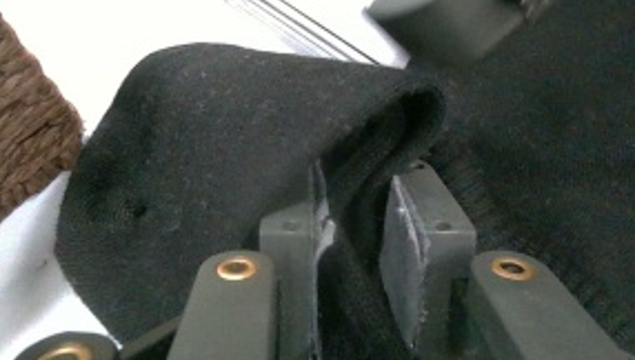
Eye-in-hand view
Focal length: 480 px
- farther object (the point at 560,145 | the point at 334,283): the point at 560,145
- how much farther the point at 7,7 is than the point at 112,130: 44 mm
- estimated depth of the black sock at 198,152: 96 mm
- line length the point at 65,294 to the black sock at 198,152: 45 mm
- the point at 533,172 camera distance: 108 mm
